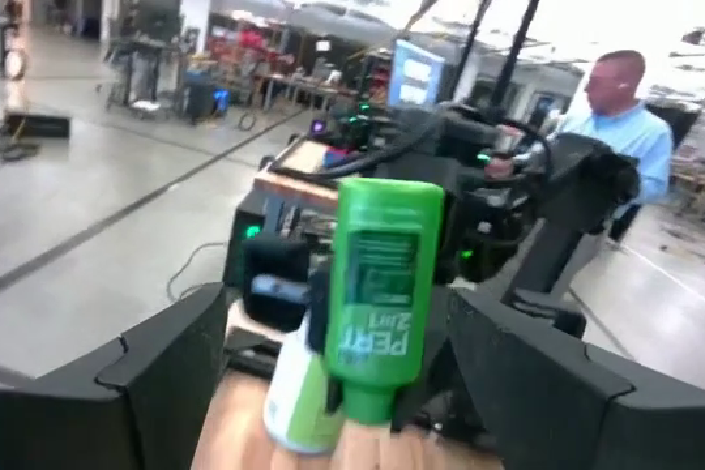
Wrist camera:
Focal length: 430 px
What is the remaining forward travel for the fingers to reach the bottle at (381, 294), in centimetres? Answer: About 5.1 centimetres, forward only.
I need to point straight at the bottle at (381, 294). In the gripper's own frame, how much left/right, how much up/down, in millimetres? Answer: It's 22 millimetres right and 21 millimetres down.
